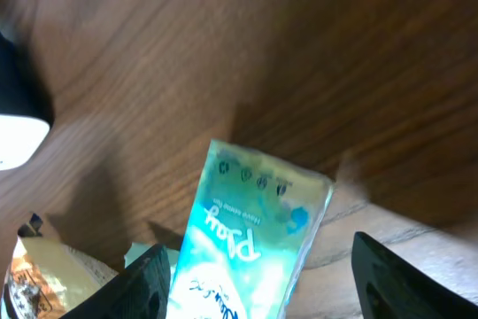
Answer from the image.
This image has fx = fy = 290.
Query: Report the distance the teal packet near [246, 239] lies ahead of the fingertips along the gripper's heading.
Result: 1.2 centimetres.
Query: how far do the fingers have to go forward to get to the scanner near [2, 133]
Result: 12.1 centimetres.
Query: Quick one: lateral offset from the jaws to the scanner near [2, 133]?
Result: Left by 18.1 centimetres.
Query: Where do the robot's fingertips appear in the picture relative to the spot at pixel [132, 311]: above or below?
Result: Above.
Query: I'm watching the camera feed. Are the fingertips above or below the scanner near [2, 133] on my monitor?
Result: Below.
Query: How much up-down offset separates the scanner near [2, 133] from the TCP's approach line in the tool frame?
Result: Up by 0.2 centimetres.
